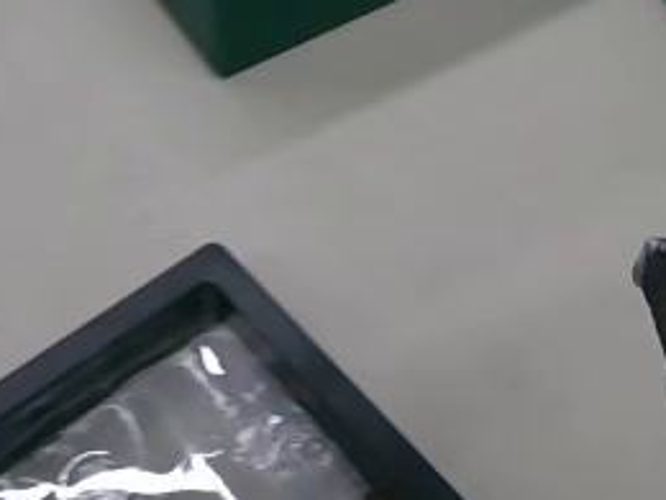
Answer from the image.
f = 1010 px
How far is it from pixel [203, 111] over to pixel [80, 139]? Give it in centimeters. Number only. 2.9
What depth would a depth sensor at the camera report for pixel [80, 139]? Give it in centimeters. Number only. 22.0
Next: pixel [203, 111] or pixel [380, 488], which is closer to the camera? pixel [380, 488]
Would you say pixel [180, 178] or pixel [80, 334] is farther from the camera? pixel [180, 178]
